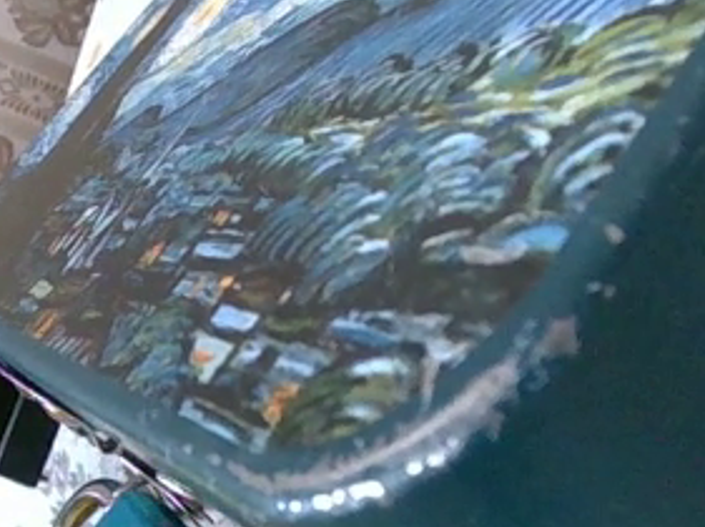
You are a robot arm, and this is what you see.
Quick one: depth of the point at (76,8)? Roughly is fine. Approximately 75 centimeters.
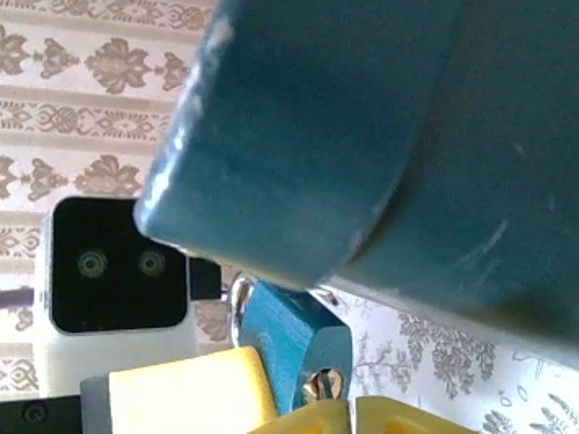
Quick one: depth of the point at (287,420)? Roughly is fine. Approximately 8 centimeters.
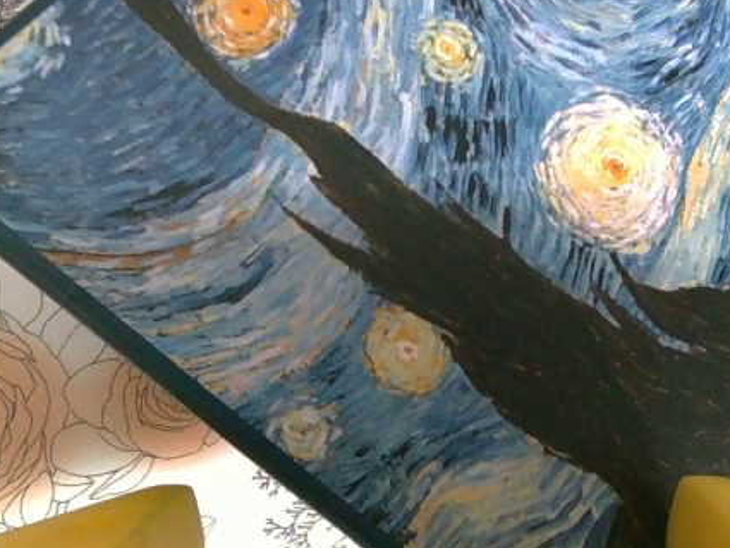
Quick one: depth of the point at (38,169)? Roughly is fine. Approximately 9 centimeters.
